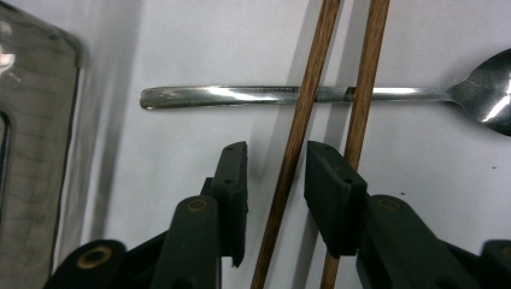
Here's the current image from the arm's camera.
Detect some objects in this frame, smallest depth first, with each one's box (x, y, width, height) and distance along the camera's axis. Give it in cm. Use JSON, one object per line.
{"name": "silver metal spoon", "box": [140, 49, 371, 87], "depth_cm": 10.2}
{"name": "brown wooden chopstick", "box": [321, 0, 68, 289], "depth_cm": 10.3}
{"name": "brown wooden chopstick", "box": [251, 0, 89, 289], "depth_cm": 11.4}

